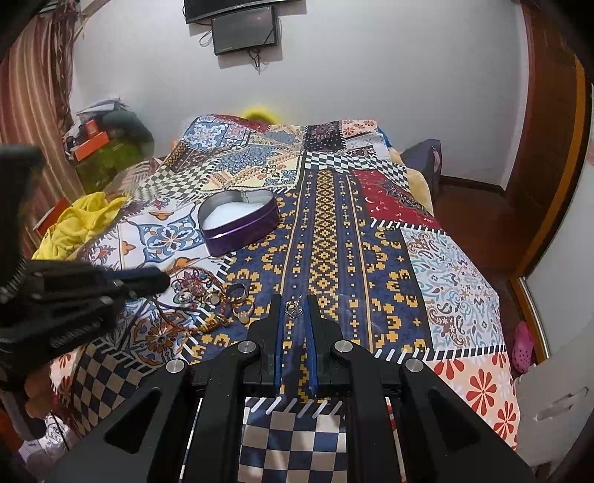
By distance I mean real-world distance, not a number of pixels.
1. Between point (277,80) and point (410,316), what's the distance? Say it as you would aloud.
One hundred fifty centimetres.
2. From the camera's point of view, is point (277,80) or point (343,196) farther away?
Point (277,80).
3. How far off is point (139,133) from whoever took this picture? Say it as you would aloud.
One hundred thirty-four centimetres.
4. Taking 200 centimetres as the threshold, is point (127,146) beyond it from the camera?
No.
